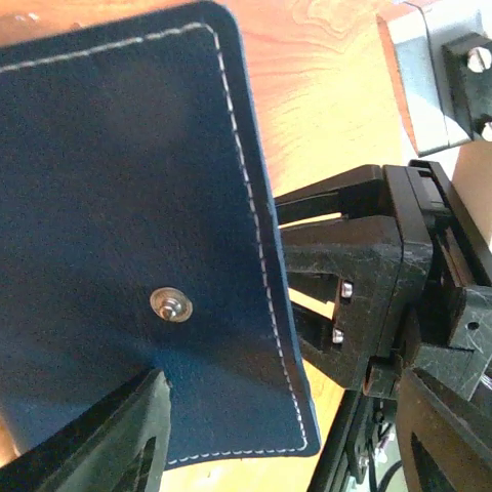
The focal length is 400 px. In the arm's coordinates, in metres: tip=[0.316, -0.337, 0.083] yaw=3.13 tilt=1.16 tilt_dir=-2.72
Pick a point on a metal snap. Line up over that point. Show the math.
Metal snap: pixel (172, 305)
Going straight down, the gripper lands at: (261, 390)
Error right in the picture ≈ -0.015 m
Error up in the picture ≈ 0.023 m
Picture right, in the arm's axes = (cos(yaw), sin(yaw)) = (cos(3.13), sin(3.13)) = (-1.000, 0.012)
Picture up, in the arm's axes = (-sin(yaw), cos(yaw)) = (-0.012, -1.000)
Move = error right × picture right + error up × picture up = -0.015 × (-1.000, 0.012) + 0.023 × (-0.012, -1.000) = (0.015, -0.023) m
New position = tip + move = (0.316, -0.337) + (0.015, -0.023) = (0.331, -0.360) m
Distance to move = √(0.015² + (-0.023)²) = 0.027 m
Lined up before moving (within 0.02 m)? 0.027 ≥ 0.02, so no
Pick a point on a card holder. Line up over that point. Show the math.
Card holder: pixel (105, 205)
Going straight down, the gripper lands at: (261, 390)
Error right in the picture ≈ -0.029 m
Error up in the picture ≈ 0.044 m
Picture right, in the arm's axes = (cos(yaw), sin(yaw)) = (cos(3.13), sin(3.13)) = (-1.000, 0.012)
Picture up, in the arm's axes = (-sin(yaw), cos(yaw)) = (-0.012, -1.000)
Move = error right × picture right + error up × picture up = -0.029 × (-1.000, 0.012) + 0.044 × (-0.012, -1.000) = (0.028, -0.044) m
New position = tip + move = (0.316, -0.337) + (0.028, -0.044) = (0.344, -0.381) m
Distance to move = √(0.028² + (-0.044)²) = 0.052 m
Lined up before moving (within 0.02 m)? 0.052 ≥ 0.02, so no
